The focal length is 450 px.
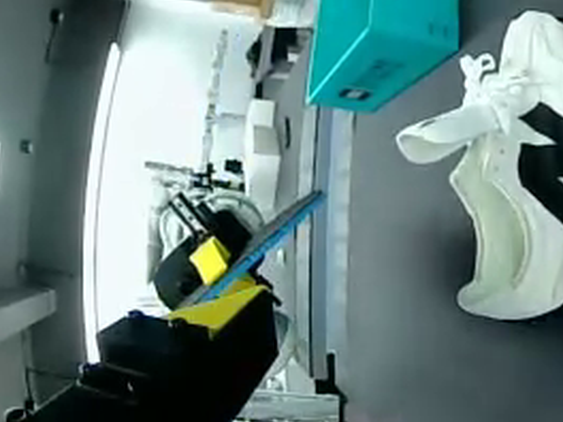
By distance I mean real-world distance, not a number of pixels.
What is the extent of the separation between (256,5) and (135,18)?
2643 mm

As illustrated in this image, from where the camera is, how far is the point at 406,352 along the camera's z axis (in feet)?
2.314

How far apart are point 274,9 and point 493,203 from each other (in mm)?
2755

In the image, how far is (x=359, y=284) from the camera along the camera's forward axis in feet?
3.100

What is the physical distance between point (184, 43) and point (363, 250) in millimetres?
4384

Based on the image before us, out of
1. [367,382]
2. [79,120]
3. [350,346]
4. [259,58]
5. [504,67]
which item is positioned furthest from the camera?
[79,120]

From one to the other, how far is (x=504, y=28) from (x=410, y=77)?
234 millimetres

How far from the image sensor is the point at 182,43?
15.352 ft

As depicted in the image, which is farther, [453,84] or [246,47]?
[246,47]

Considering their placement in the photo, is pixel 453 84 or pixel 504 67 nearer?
pixel 504 67

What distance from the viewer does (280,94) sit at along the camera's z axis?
2.393 meters

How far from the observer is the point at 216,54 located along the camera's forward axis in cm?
439.3

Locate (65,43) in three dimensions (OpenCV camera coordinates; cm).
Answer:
(-266.8, -170.8, 456.7)

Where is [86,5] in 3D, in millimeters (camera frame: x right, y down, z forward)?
(-2508, -2194, 4614)

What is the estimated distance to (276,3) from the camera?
2.746m

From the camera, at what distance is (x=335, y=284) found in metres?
1.121

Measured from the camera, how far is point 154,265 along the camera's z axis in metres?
1.718

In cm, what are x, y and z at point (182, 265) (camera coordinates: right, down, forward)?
(-9.4, 5.1, 41.0)

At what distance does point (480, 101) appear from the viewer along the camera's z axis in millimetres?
341

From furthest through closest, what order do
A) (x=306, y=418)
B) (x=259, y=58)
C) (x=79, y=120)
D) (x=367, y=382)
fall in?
(x=79, y=120)
(x=259, y=58)
(x=306, y=418)
(x=367, y=382)

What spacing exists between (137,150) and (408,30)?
14.616 feet

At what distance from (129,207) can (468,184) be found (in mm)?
4642

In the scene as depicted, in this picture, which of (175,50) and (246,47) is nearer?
(246,47)
